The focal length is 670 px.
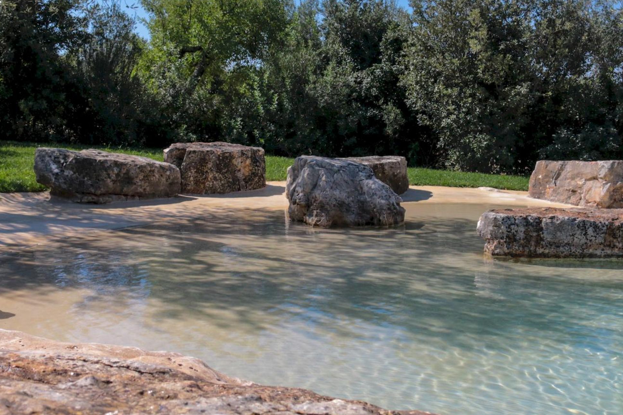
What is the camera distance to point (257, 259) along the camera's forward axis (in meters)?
8.03

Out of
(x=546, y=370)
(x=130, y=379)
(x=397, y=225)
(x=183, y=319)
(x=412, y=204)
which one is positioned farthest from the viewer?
(x=412, y=204)

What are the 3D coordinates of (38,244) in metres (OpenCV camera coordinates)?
(-3.51, 0.48, 8.50)

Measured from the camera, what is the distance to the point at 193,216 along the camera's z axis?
1138 centimetres

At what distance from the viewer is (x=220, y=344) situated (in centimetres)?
492

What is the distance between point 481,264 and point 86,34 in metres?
17.0

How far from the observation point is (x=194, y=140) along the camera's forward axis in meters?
22.0

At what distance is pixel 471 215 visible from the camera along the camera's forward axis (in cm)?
1256

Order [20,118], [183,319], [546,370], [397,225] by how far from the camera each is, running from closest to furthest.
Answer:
[546,370] → [183,319] → [397,225] → [20,118]

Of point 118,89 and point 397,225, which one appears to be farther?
point 118,89

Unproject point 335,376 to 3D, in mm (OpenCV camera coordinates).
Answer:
(151, 1094, 4411)

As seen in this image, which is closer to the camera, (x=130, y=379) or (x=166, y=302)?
(x=130, y=379)

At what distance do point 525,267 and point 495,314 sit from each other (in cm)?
247

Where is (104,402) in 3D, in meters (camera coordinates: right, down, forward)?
(-0.66, 0.62, 2.13)

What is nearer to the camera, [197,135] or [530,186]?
[530,186]

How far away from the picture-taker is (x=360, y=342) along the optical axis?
513 centimetres

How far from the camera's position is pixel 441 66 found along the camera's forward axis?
20.7 meters

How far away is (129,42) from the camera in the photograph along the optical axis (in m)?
21.6

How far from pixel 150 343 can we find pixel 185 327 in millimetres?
453

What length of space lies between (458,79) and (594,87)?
4.05 meters

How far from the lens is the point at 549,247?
877 centimetres

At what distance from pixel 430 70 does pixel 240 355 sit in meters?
17.8

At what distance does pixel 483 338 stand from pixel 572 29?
1723 cm
